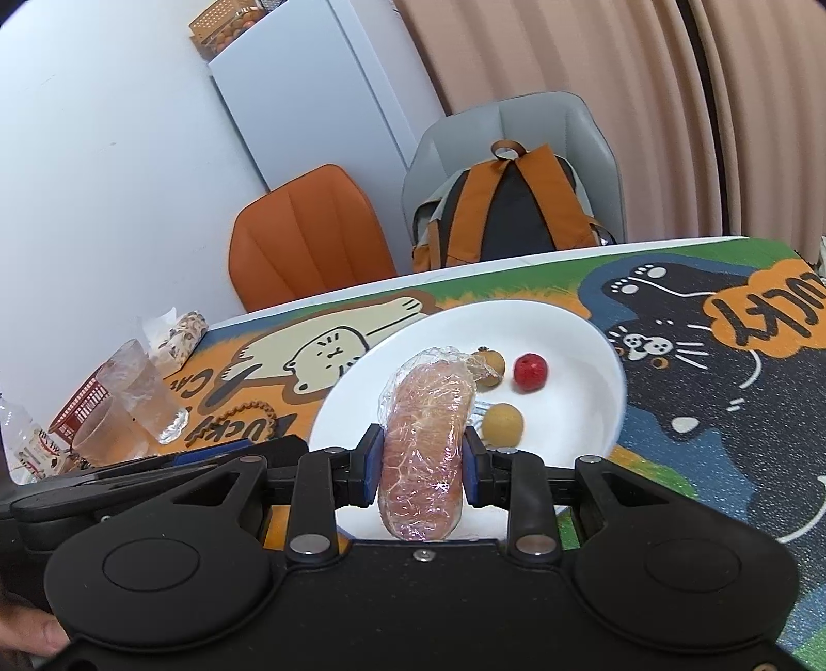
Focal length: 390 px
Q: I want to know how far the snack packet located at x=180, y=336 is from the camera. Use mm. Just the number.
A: 612
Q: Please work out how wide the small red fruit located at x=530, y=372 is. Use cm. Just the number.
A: 2.4
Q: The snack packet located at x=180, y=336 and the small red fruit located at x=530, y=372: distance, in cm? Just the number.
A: 63.4
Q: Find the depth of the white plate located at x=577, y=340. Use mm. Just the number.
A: 242
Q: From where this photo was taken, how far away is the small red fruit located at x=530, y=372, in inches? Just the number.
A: 9.9
